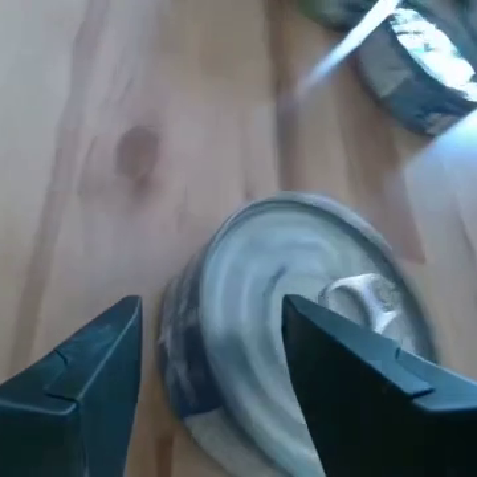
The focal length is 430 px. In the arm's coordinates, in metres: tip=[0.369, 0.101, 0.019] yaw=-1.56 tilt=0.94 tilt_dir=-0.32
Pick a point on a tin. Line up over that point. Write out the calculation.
Tin: at (251, 318)
Where the gripper would land: (212, 319)
Offset right in the image ≈ 0.012 m
Offset up in the image ≈ 0.001 m
Image right, in the arm's axes = (cos(yaw), sin(yaw)) = (cos(-1.56), sin(-1.56)) = (0.011, -1.000)
Image up, in the arm's axes = (-sin(yaw), cos(yaw)) = (1.000, 0.011)
Move = offset right · image right + offset up · image up = 0.012 · (0.011, -1.000) + 0.001 · (1.000, 0.011) = (0.001, -0.012) m
Goal = tip + move = (0.369, 0.101) + (0.001, -0.012) = (0.370, 0.089) m
Length of the move = √(0.001² + (-0.012)²) = 0.012 m
Lined up before the move (within 0.02 m)? 0.012 < 0.02, so yes
